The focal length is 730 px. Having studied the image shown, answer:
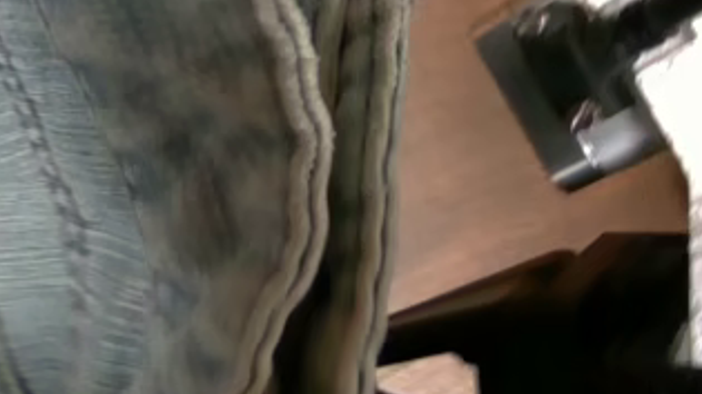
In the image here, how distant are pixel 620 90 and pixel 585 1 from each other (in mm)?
16

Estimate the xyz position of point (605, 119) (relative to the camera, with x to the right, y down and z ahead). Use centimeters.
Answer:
(4.2, -1.3, 13.3)

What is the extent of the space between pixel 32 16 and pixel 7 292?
2.20 inches

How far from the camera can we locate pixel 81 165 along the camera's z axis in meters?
0.141

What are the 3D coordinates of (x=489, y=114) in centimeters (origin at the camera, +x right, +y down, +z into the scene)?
(4.8, -3.0, 28.1)

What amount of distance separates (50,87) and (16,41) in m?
0.011

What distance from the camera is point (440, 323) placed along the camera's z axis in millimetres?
164

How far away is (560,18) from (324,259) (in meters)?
0.074

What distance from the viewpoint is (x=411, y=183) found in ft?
0.839

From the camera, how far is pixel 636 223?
0.343 meters

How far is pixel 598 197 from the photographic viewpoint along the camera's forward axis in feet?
1.067

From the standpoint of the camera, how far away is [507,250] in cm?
28.7

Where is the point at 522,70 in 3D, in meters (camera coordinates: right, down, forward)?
(0.029, -0.022, 0.137)

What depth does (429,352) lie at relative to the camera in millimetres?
168

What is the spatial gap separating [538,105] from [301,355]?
0.249ft

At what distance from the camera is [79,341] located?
14.1cm

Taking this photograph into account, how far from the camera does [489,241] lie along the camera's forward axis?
0.922 feet
